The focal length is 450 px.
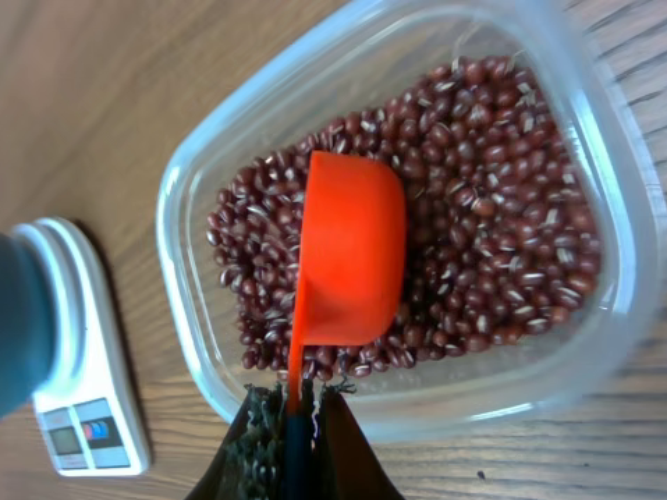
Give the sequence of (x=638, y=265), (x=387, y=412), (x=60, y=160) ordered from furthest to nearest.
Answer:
(x=60, y=160) > (x=387, y=412) > (x=638, y=265)

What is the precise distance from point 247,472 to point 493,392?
2.85 inches

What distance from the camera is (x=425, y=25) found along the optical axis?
0.122 metres

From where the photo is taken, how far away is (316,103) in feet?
0.508

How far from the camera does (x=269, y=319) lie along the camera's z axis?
0.185m

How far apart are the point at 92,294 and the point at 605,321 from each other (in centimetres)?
33.7

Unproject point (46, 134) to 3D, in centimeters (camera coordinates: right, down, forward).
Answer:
(-27.0, -10.9, 41.0)

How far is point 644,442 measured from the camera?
153 millimetres

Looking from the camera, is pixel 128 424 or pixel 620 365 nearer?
pixel 620 365

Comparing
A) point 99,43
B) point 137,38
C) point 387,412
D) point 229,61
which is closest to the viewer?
point 387,412

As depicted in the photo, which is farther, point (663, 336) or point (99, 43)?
point (99, 43)

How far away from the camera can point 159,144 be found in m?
0.304

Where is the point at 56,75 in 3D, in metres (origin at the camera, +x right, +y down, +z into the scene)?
(-0.249, -0.156, 0.390)

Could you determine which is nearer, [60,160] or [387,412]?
[387,412]

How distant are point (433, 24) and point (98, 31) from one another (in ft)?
1.066

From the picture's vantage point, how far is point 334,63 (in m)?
0.136

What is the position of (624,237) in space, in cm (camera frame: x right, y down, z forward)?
(5.6, -0.2, 9.0)

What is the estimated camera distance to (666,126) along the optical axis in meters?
0.144

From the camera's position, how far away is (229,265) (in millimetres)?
194

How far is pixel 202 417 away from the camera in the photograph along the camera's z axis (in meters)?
0.294

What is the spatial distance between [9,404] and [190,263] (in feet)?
0.804

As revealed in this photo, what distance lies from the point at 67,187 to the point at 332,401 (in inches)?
15.63

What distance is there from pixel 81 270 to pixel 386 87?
287mm
